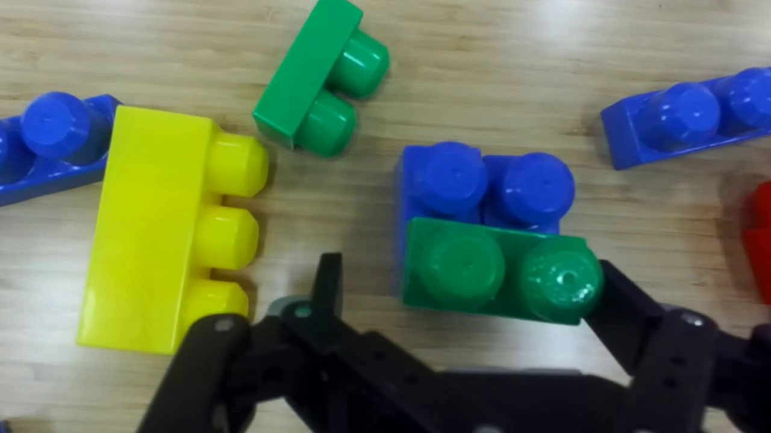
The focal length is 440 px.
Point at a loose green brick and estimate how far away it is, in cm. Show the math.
Location: (313, 78)
Opposite edges: (285, 56), (359, 98)
Size in pixels = √((359 − 285)² + (98 − 56)²) = 85 px
True size ≈ 3.8 cm
Depth = focal length × true size / size in pixels = 440 × 3.8 / 85 = 19.7 cm
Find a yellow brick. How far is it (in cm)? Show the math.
Location: (150, 234)
Opposite edges: (159, 354), (197, 116)
Size in pixels = √((197 − 159)² + (354 − 116)²) = 241 px
True size ≈ 9.4 cm
Depth = focal length × true size / size in pixels = 440 × 9.4 / 241 = 17.2 cm
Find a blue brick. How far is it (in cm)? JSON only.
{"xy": [452, 180], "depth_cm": 15.2}
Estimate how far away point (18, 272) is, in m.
0.199
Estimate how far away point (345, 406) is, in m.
0.098
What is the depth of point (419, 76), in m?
0.216
